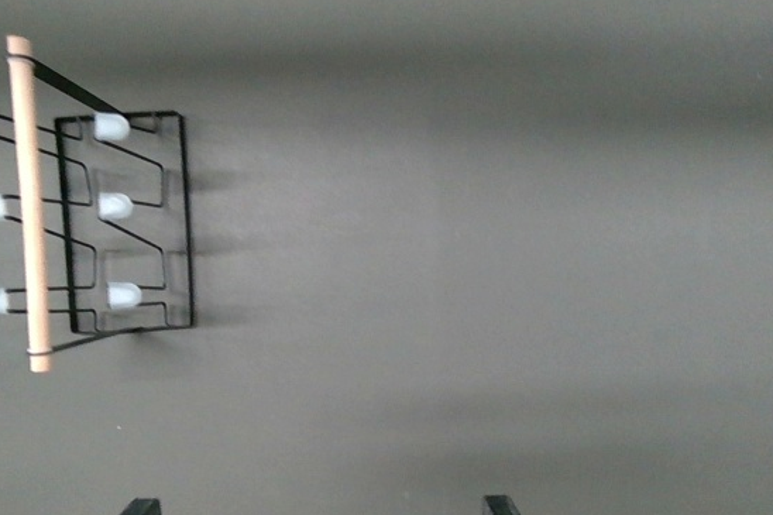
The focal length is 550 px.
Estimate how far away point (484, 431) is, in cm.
60.2
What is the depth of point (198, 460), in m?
0.607
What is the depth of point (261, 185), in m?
0.579
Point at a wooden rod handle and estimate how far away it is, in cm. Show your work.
Location: (17, 45)
Opposite edges: (18, 36), (42, 371)
Span in pixels = sqrt((42 - 18)^2 + (371 - 36)^2) = 336 px
Physical span ≈ 25.2 cm
Distance = focal length * physical span / span in pixels = 550 * 25.2 / 336 = 41.2 cm
